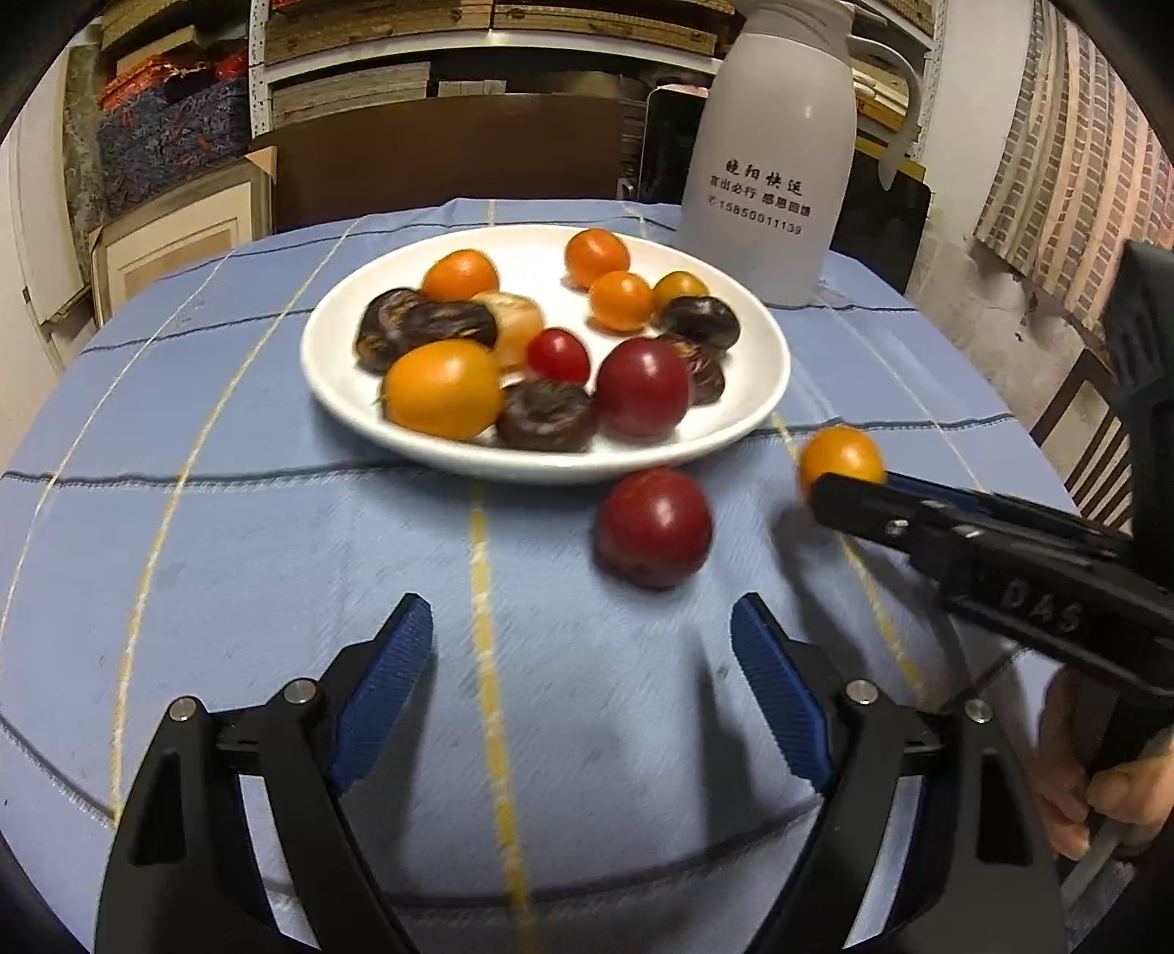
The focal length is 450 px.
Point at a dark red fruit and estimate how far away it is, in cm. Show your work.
Position in the image: (654, 528)
Opposite edges: (630, 580), (683, 474)
Apparent size = √((683 − 630)² + (580 − 474)²) = 119 px
Real size ≈ 3.8 cm
Distance = focal length × real size / apparent size = 450 × 3.8 / 119 = 14.4 cm
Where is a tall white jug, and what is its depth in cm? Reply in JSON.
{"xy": [776, 140], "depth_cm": 23.8}
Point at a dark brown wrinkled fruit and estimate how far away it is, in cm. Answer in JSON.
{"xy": [703, 362], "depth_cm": 20.4}
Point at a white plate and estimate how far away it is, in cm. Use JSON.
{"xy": [527, 253], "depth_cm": 30.1}
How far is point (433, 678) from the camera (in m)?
0.126
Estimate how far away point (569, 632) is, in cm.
14.2
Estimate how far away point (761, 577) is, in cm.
16.3
